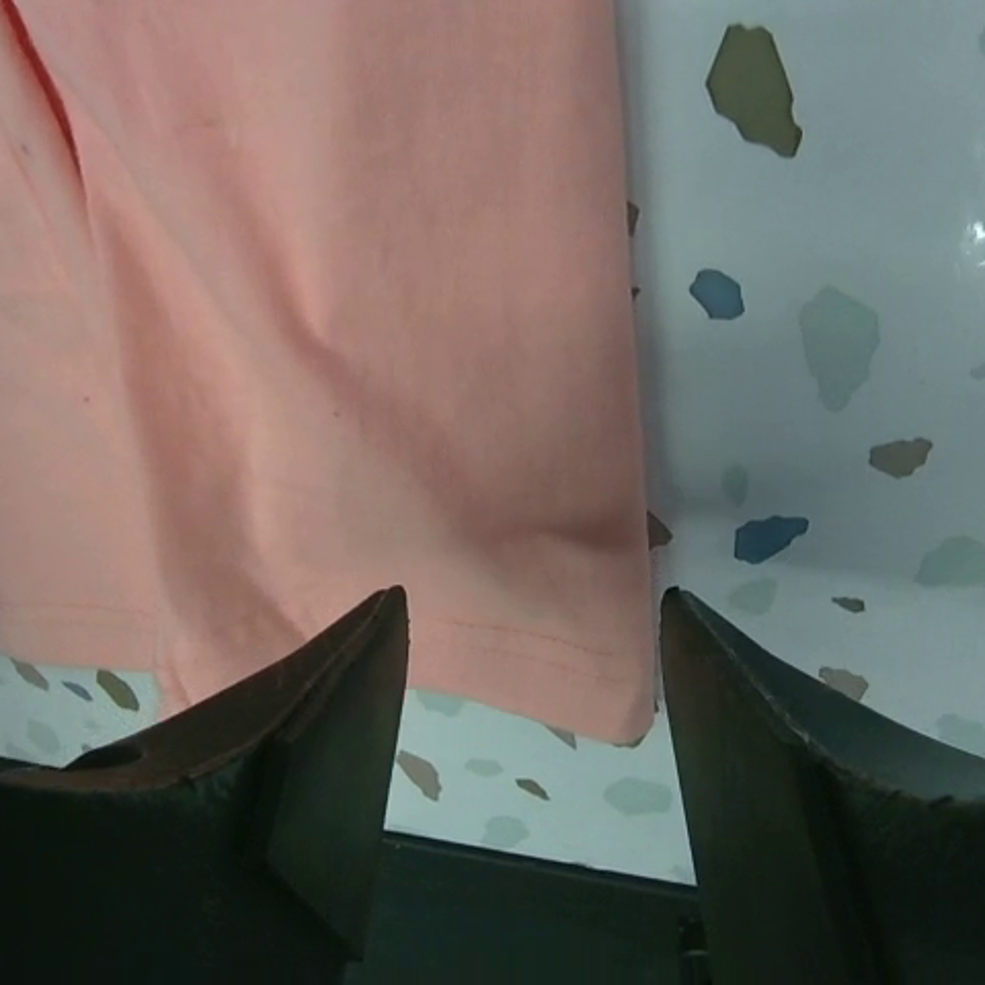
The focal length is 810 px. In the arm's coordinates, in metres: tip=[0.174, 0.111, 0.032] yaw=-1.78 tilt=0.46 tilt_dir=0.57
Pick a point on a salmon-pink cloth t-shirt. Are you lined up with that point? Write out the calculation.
Salmon-pink cloth t-shirt: pixel (251, 337)
Spot straight below the gripper: (560, 553)
Error right in the picture ≈ -0.063 m
Error up in the picture ≈ 0.039 m
Picture right, in the arm's axes = (cos(yaw), sin(yaw)) = (cos(-1.78), sin(-1.78)) = (-0.208, -0.978)
Picture up, in the arm's axes = (-sin(yaw), cos(yaw)) = (0.978, -0.208)
Move = error right × picture right + error up × picture up = -0.063 × (-0.208, -0.978) + 0.039 × (0.978, -0.208) = (0.051, 0.054) m
New position = tip + move = (0.174, 0.111) + (0.051, 0.054) = (0.225, 0.165) m
Distance to move = √(0.051² + 0.054²) = 0.074 m
Lined up (within 0.02 m)? 0.074 ≥ 0.02, so no
